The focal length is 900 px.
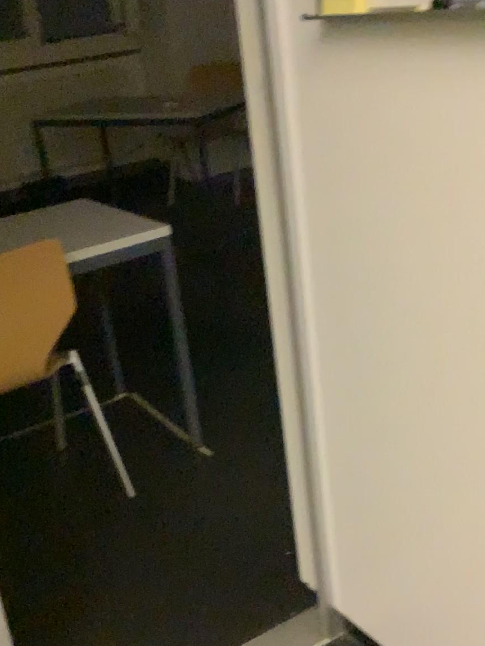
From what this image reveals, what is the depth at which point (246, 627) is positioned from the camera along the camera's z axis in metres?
2.04

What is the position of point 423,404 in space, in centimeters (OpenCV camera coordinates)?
(30, 14, 149)

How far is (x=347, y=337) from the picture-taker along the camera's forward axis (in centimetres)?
164

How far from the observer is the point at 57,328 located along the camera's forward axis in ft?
8.12

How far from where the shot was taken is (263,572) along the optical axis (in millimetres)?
2232

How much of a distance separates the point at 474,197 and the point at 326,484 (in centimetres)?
78

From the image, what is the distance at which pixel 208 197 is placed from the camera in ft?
16.2

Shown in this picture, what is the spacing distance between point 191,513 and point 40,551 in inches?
16.6

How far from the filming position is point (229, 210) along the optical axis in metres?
4.83

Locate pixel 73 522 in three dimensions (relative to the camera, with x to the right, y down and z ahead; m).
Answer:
(-0.47, 0.56, 2.52)

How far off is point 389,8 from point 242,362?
224 centimetres

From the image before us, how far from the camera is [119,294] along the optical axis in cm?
377

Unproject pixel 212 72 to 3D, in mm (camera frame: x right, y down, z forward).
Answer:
(-156, -1316, 4786)

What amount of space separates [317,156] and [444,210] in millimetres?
291

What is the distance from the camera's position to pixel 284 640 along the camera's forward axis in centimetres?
198

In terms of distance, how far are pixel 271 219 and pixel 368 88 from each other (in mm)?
376

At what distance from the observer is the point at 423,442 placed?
1.52m
